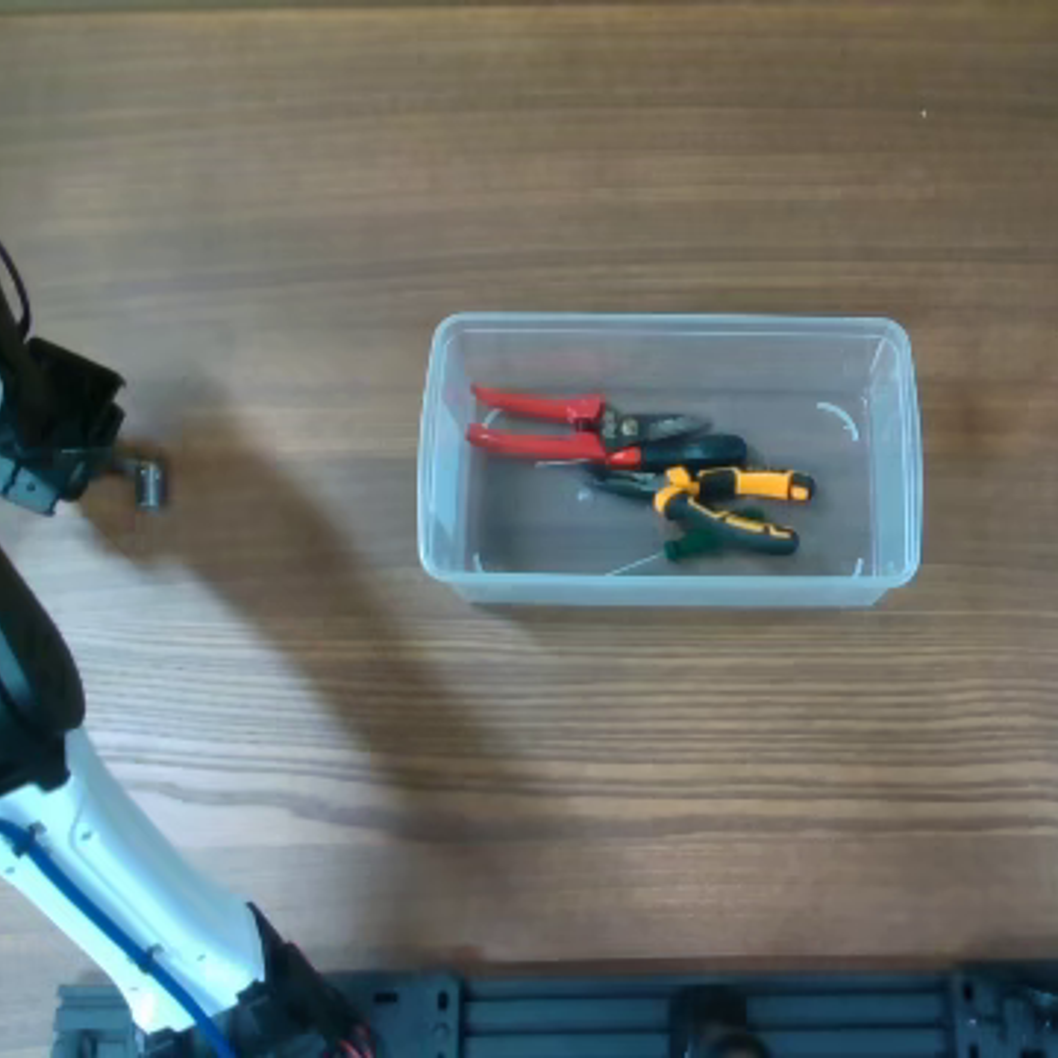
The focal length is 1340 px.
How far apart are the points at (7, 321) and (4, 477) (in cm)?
15.6
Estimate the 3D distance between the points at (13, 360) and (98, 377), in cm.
14.5
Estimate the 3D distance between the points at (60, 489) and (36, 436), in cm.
5.7
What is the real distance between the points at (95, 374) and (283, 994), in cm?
41.5
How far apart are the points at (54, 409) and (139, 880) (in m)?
0.332
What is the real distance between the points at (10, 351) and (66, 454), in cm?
14.8
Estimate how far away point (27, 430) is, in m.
0.785
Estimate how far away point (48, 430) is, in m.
0.808
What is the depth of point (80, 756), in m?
0.564
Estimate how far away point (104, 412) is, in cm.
85.7
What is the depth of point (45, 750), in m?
0.528
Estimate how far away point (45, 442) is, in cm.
81.2
